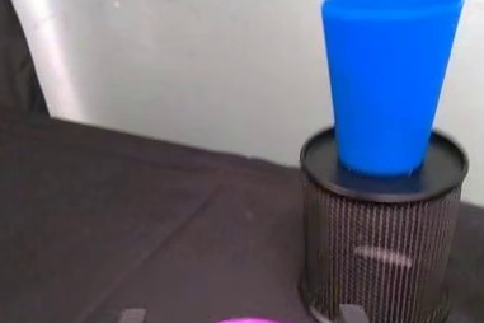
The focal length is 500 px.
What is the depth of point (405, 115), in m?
0.229
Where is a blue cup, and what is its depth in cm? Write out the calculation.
Pixel: (389, 36)
Edges: (330, 81), (442, 81)
Size in the image = 442 - 330 = 112 px
True size ~ 5.0 cm
Distance = focal length * true size / size in the image = 500 * 5.0 / 112 = 22.3 cm
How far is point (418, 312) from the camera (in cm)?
26.7
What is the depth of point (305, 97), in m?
0.751
